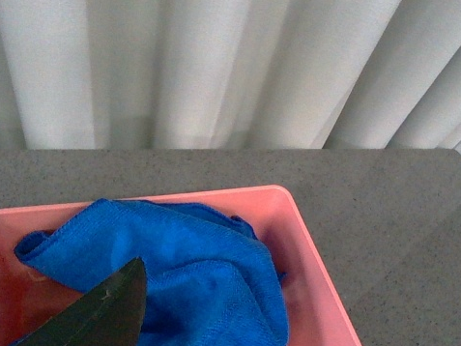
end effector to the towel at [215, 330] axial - 10.5 cm
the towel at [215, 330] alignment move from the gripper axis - Left by 4.5 cm, down by 15.2 cm
